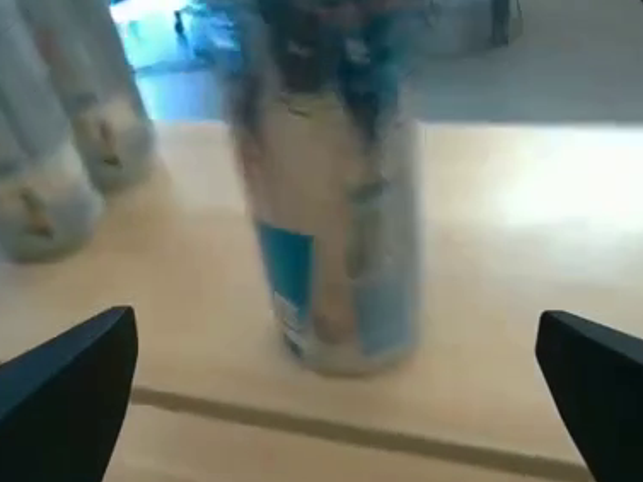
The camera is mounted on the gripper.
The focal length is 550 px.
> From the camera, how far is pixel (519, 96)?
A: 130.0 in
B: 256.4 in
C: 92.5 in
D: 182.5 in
C
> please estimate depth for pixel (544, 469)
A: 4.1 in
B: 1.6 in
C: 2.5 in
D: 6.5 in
D
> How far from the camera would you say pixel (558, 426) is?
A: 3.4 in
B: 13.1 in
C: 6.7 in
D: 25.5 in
C
